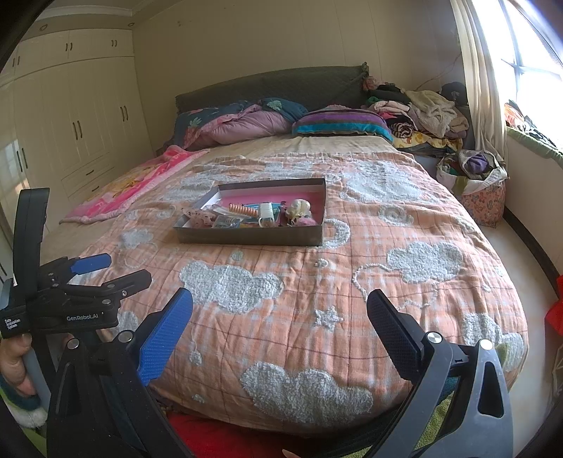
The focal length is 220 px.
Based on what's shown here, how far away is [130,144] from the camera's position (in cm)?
221.1

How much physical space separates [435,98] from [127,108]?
3.503 meters

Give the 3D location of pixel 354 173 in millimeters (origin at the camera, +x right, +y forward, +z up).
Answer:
(238, 644, 184)

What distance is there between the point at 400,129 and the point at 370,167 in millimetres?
1057

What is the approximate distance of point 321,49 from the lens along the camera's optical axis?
1660 millimetres

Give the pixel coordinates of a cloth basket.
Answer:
[475, 183]

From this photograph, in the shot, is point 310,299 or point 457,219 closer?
point 310,299

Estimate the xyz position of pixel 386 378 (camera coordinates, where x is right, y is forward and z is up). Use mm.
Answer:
(117, 175, -161)

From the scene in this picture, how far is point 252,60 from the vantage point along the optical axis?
6.054 feet

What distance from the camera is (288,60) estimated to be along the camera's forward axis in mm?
1796

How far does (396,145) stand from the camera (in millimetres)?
1380

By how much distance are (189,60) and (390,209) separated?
2.876m

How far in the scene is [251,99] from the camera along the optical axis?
1.939 m

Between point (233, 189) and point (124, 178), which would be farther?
point (124, 178)

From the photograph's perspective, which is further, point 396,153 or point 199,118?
point 199,118

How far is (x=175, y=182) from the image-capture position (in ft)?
2.700

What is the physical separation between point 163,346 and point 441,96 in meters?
2.252

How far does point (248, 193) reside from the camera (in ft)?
1.897
